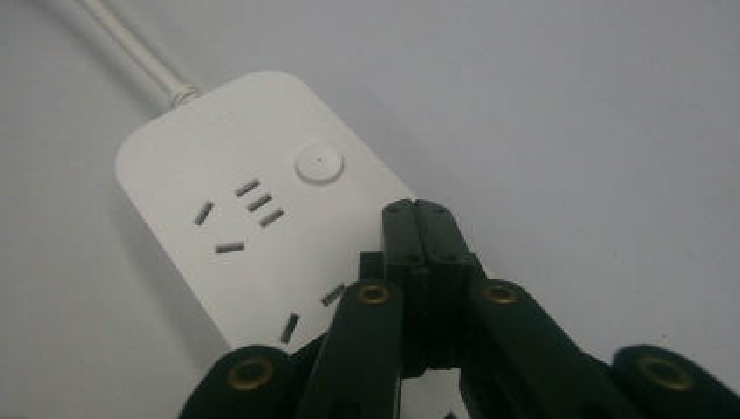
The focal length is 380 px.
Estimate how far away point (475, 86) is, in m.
0.183
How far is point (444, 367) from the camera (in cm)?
7.6
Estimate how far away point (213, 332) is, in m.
0.124
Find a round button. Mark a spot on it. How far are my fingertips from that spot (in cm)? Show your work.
Where the fingertips would meet: pixel (399, 238), depth ≈ 11.2 cm
Round button: pixel (318, 163), depth ≈ 11.7 cm
Forward = object depth − fingertip depth = 11.7 − 11.2 = 0.5 cm
Right of the fingertips ≈ -2.4 cm
Down from the fingertips ≈ -2.3 cm
Straight-line distance = √(forward² + right² + down²) = √(0.5² + (-2.4)² + (-2.3)²) = 3.4 cm
